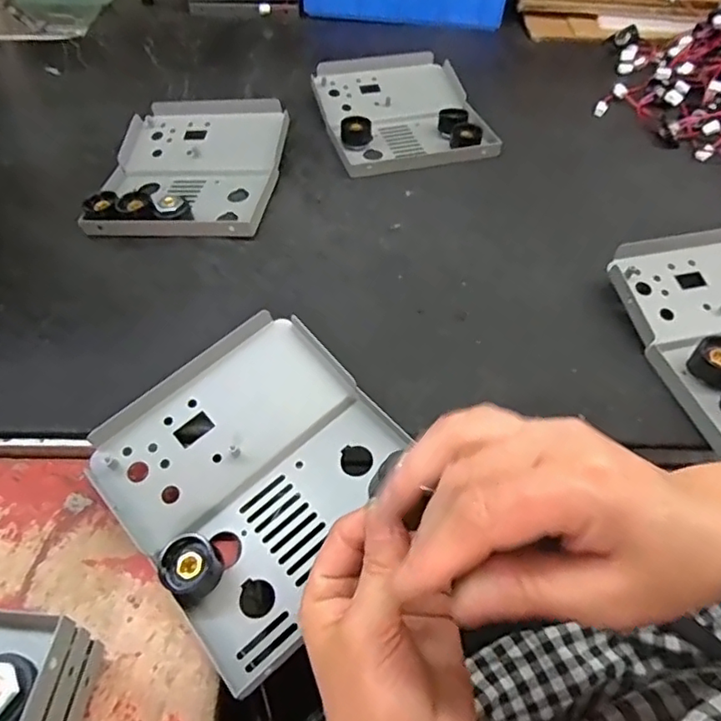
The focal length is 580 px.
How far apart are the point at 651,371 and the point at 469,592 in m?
0.28

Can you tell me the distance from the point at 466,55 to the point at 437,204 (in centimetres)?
35.2

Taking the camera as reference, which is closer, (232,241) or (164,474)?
(164,474)

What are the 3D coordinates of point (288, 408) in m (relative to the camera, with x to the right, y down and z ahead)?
(-0.046, 0.030, 0.370)

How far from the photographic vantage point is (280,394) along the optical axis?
0.37 metres

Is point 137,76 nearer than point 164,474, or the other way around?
point 164,474

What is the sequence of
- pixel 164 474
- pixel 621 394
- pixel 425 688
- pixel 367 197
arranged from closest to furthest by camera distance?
pixel 425 688 → pixel 164 474 → pixel 621 394 → pixel 367 197

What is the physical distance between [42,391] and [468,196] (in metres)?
0.38

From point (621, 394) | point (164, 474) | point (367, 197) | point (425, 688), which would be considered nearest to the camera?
point (425, 688)

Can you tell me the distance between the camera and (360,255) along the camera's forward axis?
1.574 ft

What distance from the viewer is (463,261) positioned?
0.47 meters

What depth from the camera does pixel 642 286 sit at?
1.418ft

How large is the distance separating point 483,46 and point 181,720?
81.1cm

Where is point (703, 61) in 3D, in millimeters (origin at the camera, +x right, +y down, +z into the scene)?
(399, -349, 679)

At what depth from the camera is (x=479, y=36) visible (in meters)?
0.79

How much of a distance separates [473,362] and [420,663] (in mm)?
217

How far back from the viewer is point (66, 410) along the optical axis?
14.95 inches

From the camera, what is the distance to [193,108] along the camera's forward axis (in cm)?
59.7

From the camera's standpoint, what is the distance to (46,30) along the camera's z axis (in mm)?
817

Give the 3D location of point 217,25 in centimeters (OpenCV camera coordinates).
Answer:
(-20.4, -47.7, 82.8)

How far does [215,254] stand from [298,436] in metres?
0.19

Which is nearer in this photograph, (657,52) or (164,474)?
(164,474)

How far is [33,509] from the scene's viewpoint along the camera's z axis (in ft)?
1.16
